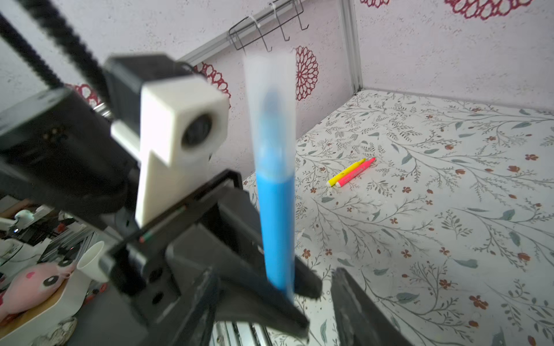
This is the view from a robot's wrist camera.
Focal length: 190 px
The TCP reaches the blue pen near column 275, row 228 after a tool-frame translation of 0.1 inches to the right, 1.3 inches up and 0.1 inches back.
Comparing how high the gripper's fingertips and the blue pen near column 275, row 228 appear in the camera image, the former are lower.
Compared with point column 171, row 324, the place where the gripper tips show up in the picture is higher.
